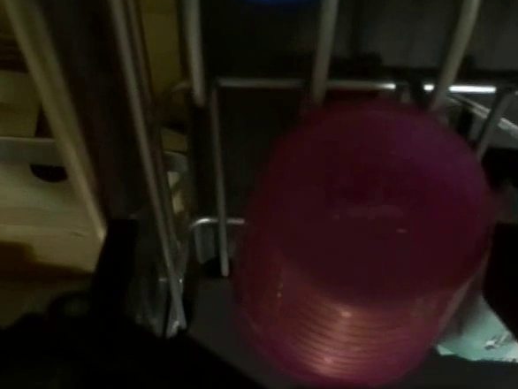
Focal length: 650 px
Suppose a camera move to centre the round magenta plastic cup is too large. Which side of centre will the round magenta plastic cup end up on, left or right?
left
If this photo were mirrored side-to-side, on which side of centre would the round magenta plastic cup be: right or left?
left
